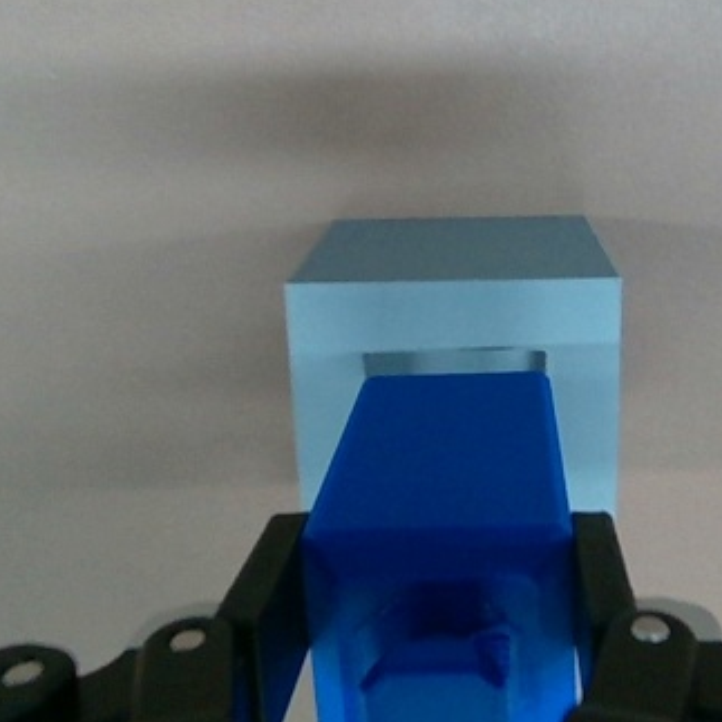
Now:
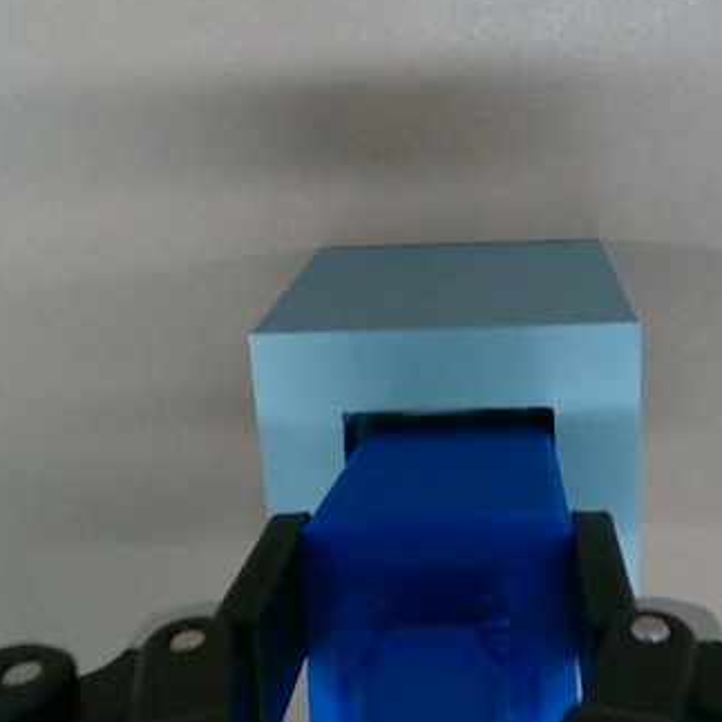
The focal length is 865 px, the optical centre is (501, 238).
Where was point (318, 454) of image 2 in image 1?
[341, 389]
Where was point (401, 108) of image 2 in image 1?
[410, 95]
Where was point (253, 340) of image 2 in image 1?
[288, 289]
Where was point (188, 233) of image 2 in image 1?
[213, 204]
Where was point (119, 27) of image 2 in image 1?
[156, 16]
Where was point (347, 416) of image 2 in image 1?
[367, 357]
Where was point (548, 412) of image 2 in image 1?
[541, 356]
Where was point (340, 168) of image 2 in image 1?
[354, 148]
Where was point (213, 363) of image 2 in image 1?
[232, 323]
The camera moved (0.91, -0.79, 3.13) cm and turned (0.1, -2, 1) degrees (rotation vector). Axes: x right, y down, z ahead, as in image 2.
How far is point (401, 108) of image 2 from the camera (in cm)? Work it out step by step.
In image 1: (410, 95)
Lens distortion: small
Corrected for the turn = (410, 95) rotated by (-0.1, 2, -1) degrees = (438, 98)
Shift in x = 438 - 401 = 37 px
Pixels from centre = 438 - 501 = -63 px
Depth = (focal length × move right - pixels from centre × move ahead) / shift = (865 × 0.91 - (-63) × 3.13) / 37 = (787.15 - (-197.19)) / 37 = 984.34 / 37 = 26.6 cm
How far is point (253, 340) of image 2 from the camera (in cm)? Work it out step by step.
In image 1: (288, 289)
Lens distortion: small
Corrected for the turn = (288, 289) rotated by (-0.1, 2, -1) degrees = (321, 294)
Shift in x = 321 - 253 = 68 px
Pixels from centre = 321 - 501 = -180 px
Depth = (focal length × move right - pixels from centre × move ahead) / shift = (865 × 0.91 - (-180) × 3.13) / 68 = (787.15 - (-563.4)) / 68 = 1350.55 / 68 = 19.9 cm
